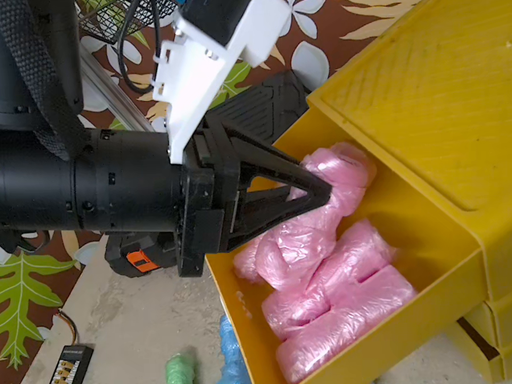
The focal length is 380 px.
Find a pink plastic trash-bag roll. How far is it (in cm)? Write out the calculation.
Location: (370, 300)
Opposite edges: (280, 367), (401, 275)
Size in the image = sqrt((401 - 280)^2 + (367 - 275)^2) = 152 px
Physical size: about 9.7 cm
Distance = focal length * physical size / size in the image = 380 * 9.7 / 152 = 24.2 cm
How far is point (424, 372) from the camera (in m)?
0.373
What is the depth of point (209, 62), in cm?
18.4
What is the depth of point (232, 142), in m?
0.225
